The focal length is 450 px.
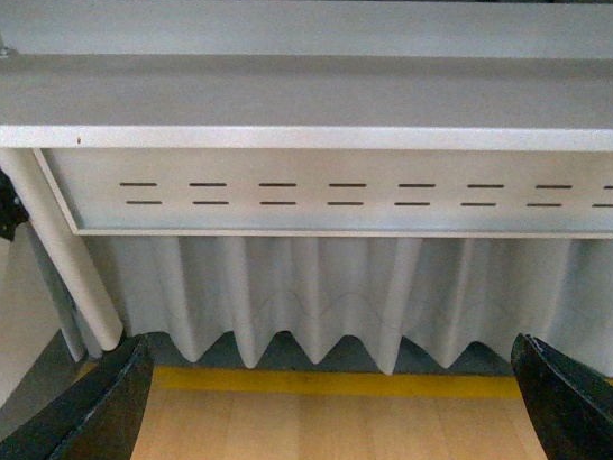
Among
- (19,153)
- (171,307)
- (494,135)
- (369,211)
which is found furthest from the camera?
(171,307)

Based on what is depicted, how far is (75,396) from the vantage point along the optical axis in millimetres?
75

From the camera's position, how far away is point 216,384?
2.571 feet

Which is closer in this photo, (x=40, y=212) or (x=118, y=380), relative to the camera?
(x=118, y=380)

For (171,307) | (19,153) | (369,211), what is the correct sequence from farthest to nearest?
(171,307) → (369,211) → (19,153)

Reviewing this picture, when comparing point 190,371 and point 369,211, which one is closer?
point 369,211

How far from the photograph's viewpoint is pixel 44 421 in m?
0.07

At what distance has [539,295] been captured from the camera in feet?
2.24

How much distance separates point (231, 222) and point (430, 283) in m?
0.35

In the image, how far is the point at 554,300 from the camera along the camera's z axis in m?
0.68

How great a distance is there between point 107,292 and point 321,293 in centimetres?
35.4

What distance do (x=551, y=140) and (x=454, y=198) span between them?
7.13 inches

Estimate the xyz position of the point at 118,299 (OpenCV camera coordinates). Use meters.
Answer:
(-0.318, 0.117, 0.738)

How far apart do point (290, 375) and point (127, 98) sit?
55.4cm

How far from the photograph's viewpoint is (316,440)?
2.306ft

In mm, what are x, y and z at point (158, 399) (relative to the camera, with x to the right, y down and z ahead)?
(-255, 293, 750)

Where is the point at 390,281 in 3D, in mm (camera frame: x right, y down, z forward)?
(128, 79, 695)

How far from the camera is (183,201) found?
0.58m

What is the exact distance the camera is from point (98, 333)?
69.9cm

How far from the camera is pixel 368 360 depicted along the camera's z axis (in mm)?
827

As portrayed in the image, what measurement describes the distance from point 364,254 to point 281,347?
256 millimetres

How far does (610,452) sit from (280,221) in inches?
21.85
